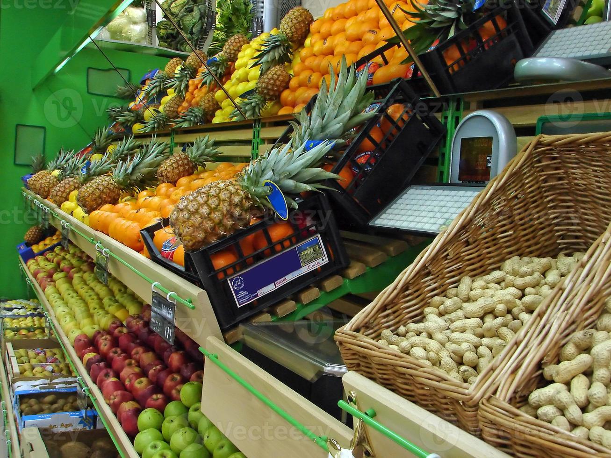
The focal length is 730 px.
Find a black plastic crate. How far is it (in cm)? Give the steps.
Pixel: (264, 262)
Opposite edges: (154, 261), (341, 240)
Apparent span = √((341 - 154)² + (261 - 240)²) = 188 px
True span ≈ 39.8 cm
Distance = focal length × true span / apparent span = 730 × 39.8 / 188 = 154.5 cm
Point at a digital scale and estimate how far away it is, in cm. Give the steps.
Pixel: (465, 175)
Opposite edges: (394, 228), (509, 122)
Apparent span = √((509 - 394)² + (228 - 122)²) = 156 px
True span ≈ 33.6 cm
Distance = focal length × true span / apparent span = 730 × 33.6 / 156 = 157.2 cm
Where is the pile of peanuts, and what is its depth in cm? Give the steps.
Pixel: (480, 315)
Opposite edges: (412, 357), (581, 253)
Apparent span = √((581 - 412)² + (357 - 253)²) = 198 px
True span ≈ 33.3 cm
Distance = focal length × true span / apparent span = 730 × 33.3 / 198 = 122.8 cm
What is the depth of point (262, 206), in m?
1.602
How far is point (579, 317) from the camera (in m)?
1.090
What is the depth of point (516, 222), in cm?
139.0
